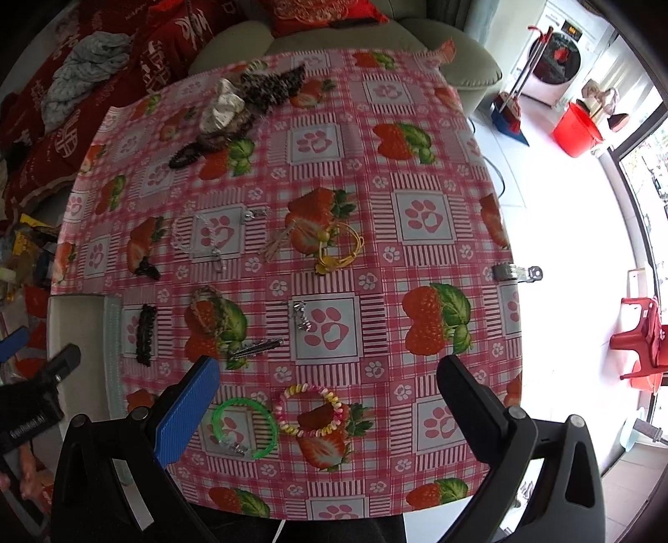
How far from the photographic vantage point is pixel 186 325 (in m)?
0.270

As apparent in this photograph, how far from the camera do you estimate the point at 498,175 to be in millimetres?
910

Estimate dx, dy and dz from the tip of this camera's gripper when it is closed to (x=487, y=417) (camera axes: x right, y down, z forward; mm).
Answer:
(52, 8, -64)

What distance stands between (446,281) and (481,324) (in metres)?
0.067

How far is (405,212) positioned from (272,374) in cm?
23.5

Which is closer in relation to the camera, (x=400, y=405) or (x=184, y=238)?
(x=400, y=405)

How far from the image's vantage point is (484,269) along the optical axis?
0.884 ft

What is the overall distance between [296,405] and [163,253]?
0.832ft

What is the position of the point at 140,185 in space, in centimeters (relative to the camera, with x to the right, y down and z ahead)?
(-30.8, -16.3, 31.6)

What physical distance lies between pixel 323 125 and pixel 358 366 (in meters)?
0.317

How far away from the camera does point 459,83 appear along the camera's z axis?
49.7 centimetres

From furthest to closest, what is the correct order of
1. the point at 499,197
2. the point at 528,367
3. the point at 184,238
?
the point at 499,197 → the point at 528,367 → the point at 184,238

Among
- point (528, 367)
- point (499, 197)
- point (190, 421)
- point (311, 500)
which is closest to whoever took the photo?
point (190, 421)

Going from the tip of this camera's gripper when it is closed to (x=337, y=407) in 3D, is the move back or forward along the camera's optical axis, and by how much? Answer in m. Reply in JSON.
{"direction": "forward", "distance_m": 0.111}

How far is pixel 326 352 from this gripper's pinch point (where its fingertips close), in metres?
0.133

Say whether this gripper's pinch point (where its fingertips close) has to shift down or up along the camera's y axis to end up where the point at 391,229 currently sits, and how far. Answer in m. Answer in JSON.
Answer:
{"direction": "up", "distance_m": 0.099}

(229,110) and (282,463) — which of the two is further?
(229,110)

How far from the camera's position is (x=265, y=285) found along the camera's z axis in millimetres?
275

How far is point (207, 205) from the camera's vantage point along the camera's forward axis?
29.8 centimetres

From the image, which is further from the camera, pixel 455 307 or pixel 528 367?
pixel 528 367

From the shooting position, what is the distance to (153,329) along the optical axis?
269 mm

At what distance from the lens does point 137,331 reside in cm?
26.4

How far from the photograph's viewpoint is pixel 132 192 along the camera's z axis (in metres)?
0.314

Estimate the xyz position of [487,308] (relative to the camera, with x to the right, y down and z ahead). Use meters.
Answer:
(0.188, 0.028, 0.260)

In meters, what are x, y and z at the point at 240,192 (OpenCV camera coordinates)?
(-0.111, -0.117, 0.299)

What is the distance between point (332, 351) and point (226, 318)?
0.394 feet

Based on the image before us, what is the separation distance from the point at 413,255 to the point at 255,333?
0.636 feet
